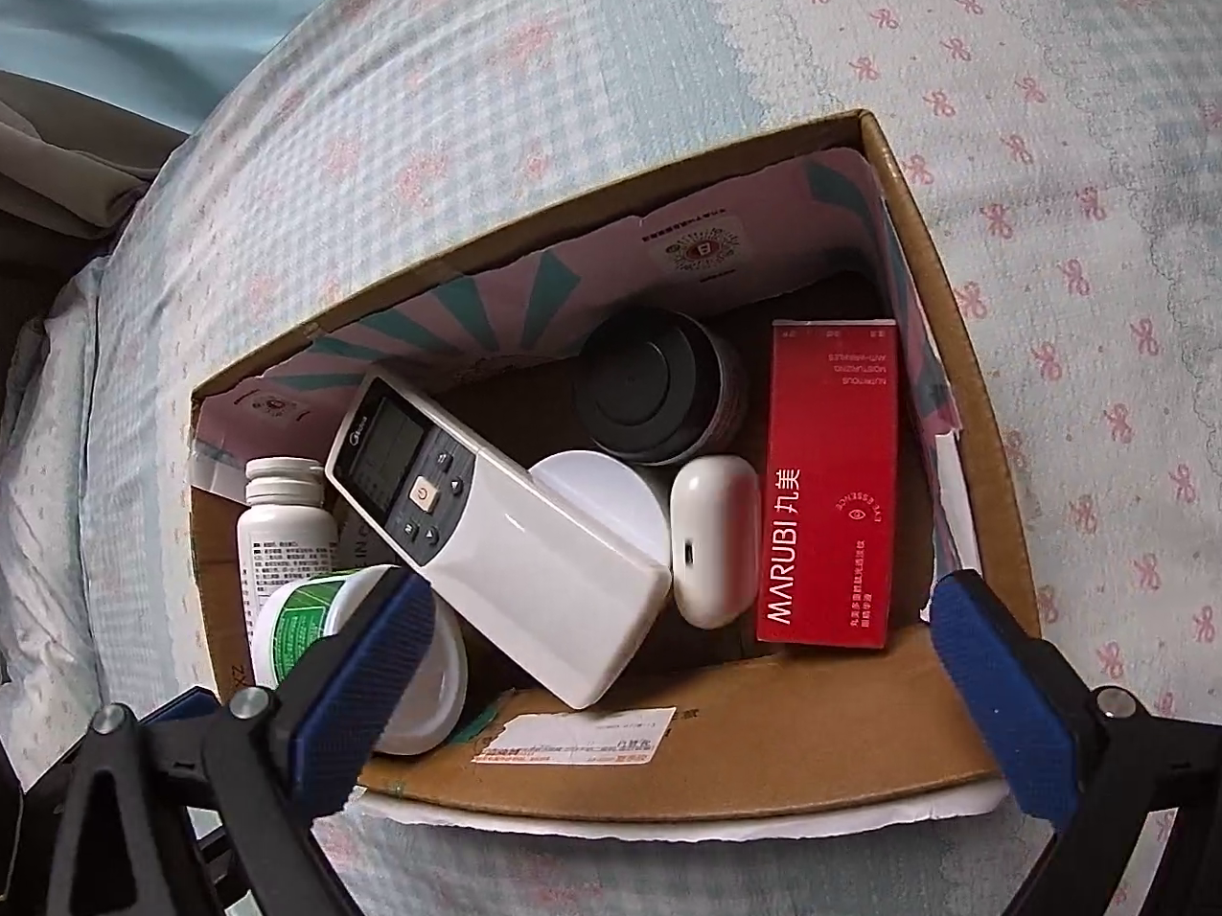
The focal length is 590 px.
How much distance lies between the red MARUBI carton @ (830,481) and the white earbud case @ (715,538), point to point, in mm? 40 millimetres
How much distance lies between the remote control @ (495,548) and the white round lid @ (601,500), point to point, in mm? 40 millimetres
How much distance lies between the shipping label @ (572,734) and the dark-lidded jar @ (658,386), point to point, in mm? 120 millimetres
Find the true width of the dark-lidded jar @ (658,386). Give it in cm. 5.8 centimetres
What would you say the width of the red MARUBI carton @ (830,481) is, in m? 0.042 metres
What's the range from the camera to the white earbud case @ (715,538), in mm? 180 millimetres
